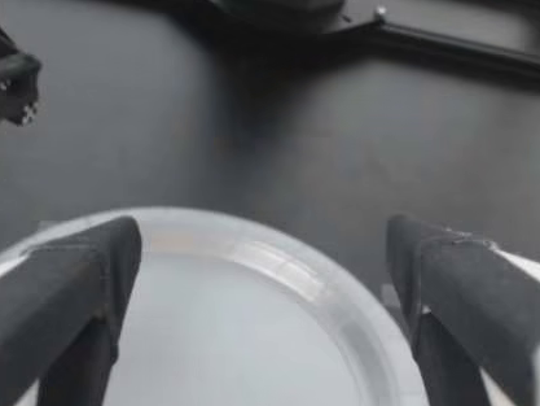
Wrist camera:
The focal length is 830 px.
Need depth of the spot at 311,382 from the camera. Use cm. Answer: About 45.6 centimetres.
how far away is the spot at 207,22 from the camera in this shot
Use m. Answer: About 0.752 metres.
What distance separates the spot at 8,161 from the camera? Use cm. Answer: About 55.5 centimetres.
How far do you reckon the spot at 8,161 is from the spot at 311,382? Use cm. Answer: About 25.5 centimetres.
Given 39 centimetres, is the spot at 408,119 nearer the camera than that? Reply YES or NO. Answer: NO.
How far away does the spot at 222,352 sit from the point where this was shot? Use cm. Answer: About 46.0 centimetres.
